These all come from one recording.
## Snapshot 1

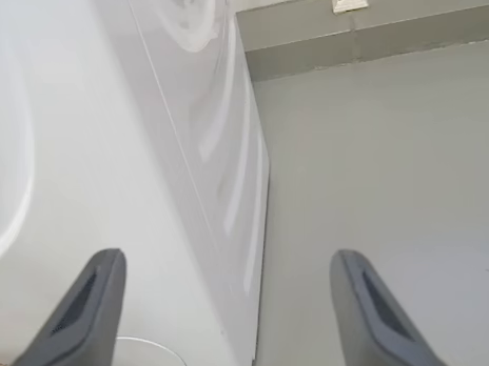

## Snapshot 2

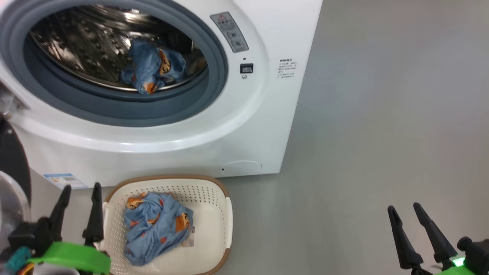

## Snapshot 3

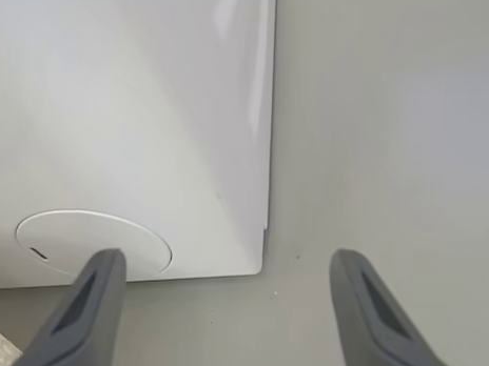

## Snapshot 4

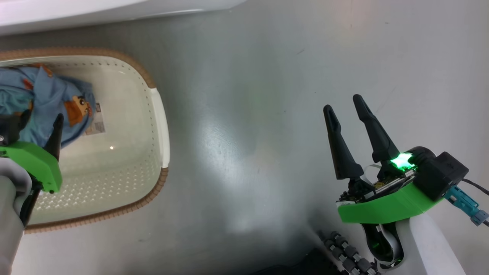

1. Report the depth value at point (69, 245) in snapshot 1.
15.2 in.
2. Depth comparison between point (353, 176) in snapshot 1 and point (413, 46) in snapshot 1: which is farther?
Point (413, 46) in snapshot 1.
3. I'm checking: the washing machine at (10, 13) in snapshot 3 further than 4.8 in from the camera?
Yes.
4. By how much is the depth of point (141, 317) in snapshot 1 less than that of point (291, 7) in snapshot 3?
6.9 in.
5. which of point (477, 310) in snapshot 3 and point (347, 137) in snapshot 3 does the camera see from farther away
Point (347, 137) in snapshot 3.
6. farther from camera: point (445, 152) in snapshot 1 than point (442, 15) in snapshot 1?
No.
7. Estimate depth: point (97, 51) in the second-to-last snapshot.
8.1 in.
